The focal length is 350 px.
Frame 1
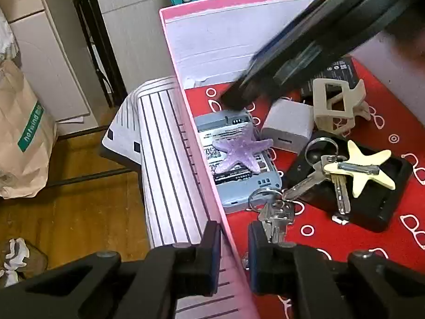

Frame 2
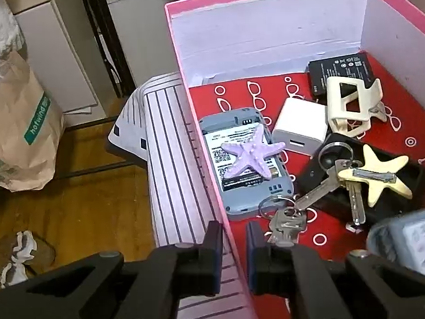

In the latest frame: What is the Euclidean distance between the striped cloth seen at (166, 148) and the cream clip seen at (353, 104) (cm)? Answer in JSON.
{"answer_cm": 17.5}
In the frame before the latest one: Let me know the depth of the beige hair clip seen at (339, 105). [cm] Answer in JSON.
{"answer_cm": 31.1}
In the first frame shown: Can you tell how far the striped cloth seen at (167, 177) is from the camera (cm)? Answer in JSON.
{"answer_cm": 31.0}
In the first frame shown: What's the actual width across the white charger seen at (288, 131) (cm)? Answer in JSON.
{"answer_cm": 4.2}
